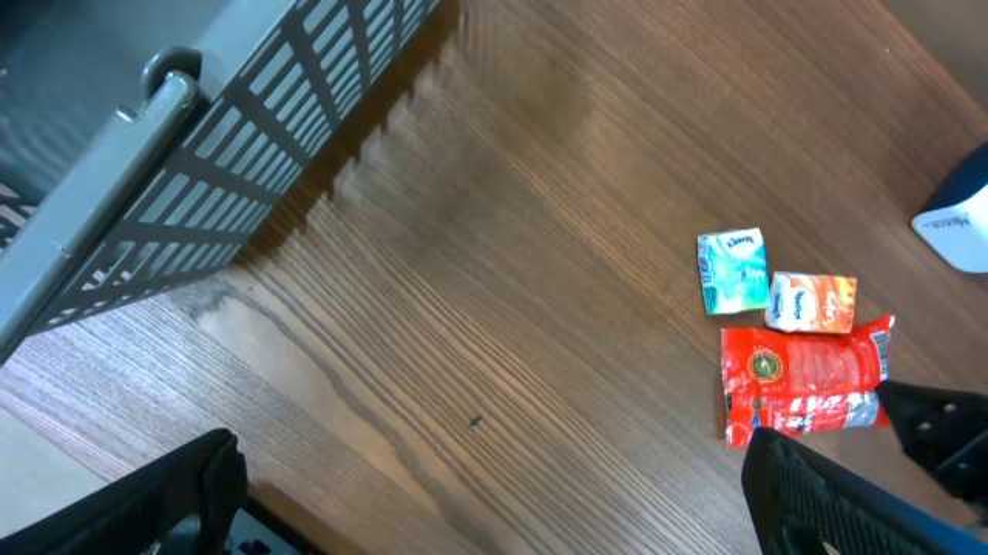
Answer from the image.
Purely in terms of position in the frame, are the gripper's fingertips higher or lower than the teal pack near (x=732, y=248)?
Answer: Lower.
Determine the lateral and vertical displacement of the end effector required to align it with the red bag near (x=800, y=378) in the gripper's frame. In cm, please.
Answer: Right 27 cm / down 20 cm.
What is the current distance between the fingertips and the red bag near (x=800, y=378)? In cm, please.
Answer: 45 cm.
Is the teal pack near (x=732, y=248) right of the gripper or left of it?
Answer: Right.
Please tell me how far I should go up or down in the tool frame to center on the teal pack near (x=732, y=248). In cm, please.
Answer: Down 10 cm.
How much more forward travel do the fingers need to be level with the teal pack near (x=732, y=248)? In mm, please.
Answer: 335 mm.
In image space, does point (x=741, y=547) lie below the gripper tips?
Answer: Yes.
